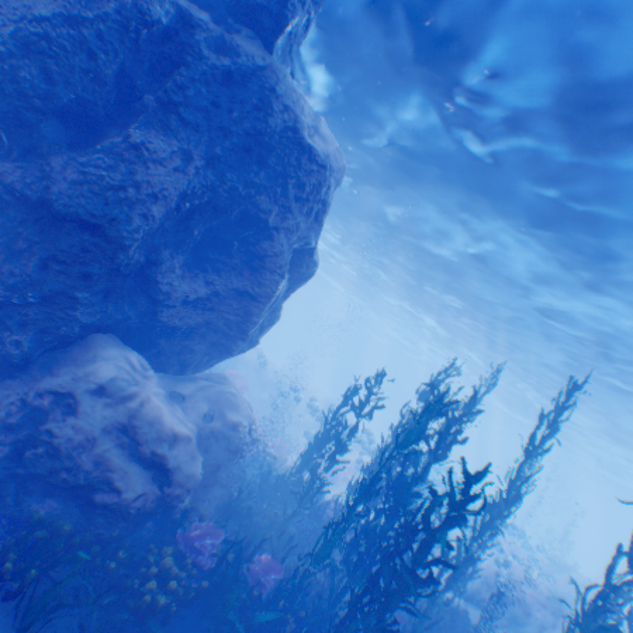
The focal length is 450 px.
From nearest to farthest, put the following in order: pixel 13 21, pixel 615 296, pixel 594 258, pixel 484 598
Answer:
pixel 13 21 < pixel 594 258 < pixel 615 296 < pixel 484 598

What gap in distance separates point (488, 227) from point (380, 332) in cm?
4674

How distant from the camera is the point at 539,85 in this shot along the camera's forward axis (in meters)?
9.17

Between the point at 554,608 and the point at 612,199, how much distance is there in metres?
25.6

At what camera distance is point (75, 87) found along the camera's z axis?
802 centimetres

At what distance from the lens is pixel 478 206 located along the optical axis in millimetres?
15053

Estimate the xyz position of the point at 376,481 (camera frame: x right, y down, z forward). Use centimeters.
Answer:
(129, 350, 943)

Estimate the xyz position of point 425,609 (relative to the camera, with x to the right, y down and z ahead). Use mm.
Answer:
(2590, 6892, 10403)

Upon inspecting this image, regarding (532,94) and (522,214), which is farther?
(522,214)

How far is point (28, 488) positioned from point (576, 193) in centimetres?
1370

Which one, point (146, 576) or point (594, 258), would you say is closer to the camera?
point (146, 576)

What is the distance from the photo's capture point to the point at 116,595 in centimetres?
771

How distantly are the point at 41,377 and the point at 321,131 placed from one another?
7.98 meters

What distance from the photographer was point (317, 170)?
10334mm

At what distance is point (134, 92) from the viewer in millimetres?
8585

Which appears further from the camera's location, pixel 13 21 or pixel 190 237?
pixel 190 237

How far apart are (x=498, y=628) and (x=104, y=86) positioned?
2783 cm

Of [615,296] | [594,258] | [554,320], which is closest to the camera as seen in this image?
[594,258]

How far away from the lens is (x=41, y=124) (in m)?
7.84

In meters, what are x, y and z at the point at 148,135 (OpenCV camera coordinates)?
(-2.97, -3.23, 8.26)

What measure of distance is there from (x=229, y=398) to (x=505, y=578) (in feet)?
52.9

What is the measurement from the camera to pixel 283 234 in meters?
10.8

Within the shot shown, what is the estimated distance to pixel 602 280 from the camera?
1394 cm
